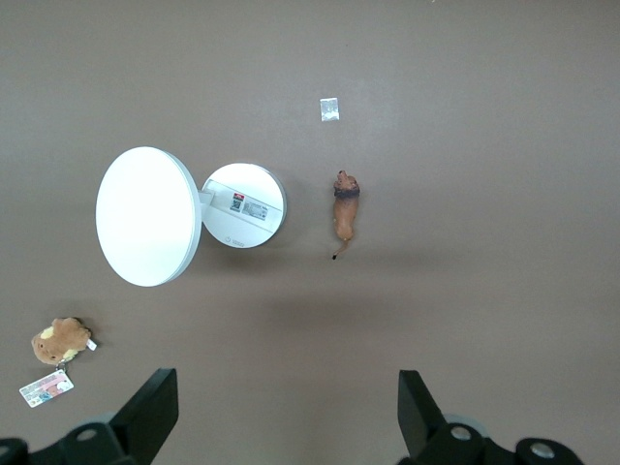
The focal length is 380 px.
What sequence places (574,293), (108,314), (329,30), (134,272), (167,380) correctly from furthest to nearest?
1. (108,314)
2. (574,293)
3. (329,30)
4. (134,272)
5. (167,380)

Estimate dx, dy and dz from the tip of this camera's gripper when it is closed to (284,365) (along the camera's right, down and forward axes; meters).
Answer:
(-0.035, 0.140, 0.425)

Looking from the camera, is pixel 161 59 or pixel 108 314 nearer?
pixel 161 59

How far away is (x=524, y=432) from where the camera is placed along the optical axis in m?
0.585

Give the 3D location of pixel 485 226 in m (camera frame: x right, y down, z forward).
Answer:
(0.248, -0.015, 0.537)

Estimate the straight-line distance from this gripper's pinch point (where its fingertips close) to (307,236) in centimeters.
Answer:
39.4

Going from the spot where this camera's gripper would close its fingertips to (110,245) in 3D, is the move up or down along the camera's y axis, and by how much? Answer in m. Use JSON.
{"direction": "up", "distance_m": 0.054}

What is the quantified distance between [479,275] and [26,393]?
74.8 centimetres

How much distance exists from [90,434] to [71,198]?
0.561 meters

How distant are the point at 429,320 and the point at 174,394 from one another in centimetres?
47.9

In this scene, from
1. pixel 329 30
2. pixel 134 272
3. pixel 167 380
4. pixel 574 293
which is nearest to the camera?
pixel 167 380

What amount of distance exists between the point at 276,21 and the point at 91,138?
31.4 centimetres

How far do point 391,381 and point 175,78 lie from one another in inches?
21.67

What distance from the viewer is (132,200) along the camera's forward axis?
32.0 centimetres

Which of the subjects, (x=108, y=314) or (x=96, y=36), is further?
(x=108, y=314)

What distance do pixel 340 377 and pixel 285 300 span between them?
0.151m

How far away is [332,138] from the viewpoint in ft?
1.731

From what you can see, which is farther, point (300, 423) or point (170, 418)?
point (300, 423)

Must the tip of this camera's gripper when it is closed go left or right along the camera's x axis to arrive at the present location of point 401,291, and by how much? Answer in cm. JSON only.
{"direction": "right", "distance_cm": 14.2}

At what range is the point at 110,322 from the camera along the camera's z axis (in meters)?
0.593

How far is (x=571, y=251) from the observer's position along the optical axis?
53.6 cm

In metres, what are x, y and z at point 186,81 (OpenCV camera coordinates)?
(-0.178, -0.218, 0.524)

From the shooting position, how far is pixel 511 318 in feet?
1.826

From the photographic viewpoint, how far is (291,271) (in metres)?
0.563

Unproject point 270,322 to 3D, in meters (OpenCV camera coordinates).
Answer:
(-0.065, 0.131, 0.578)

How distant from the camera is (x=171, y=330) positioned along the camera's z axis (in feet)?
1.934

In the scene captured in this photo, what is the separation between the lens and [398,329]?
56.9 centimetres
